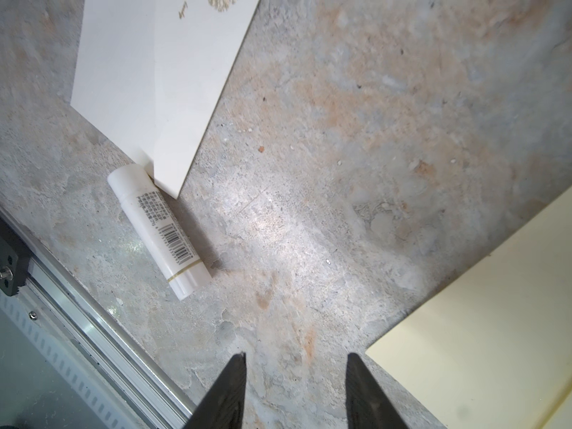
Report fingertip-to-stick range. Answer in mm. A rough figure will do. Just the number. 116
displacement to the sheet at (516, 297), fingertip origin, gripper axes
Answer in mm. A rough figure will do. right by 110, up by 10, forward by 27
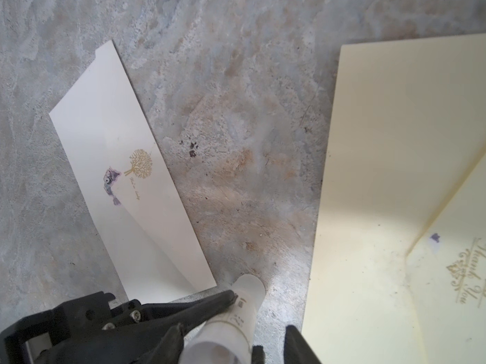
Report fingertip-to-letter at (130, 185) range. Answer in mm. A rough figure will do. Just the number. 170
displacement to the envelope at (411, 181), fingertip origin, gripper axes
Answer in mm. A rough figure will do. right by 105, up by 41, forward by 60
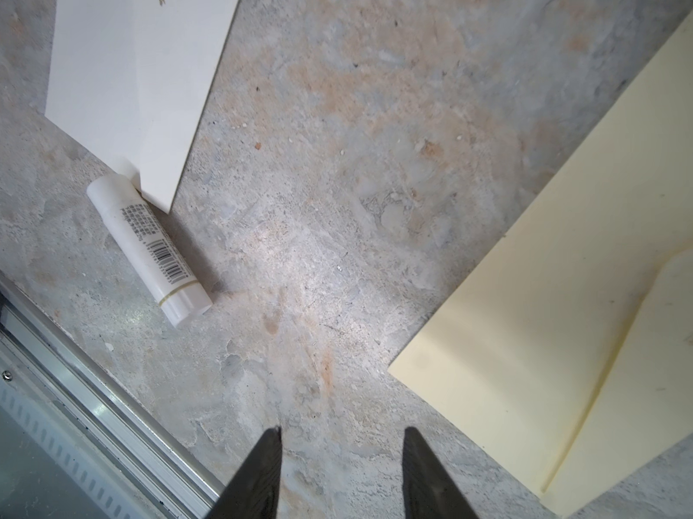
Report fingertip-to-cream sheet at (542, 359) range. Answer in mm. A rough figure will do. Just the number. 105
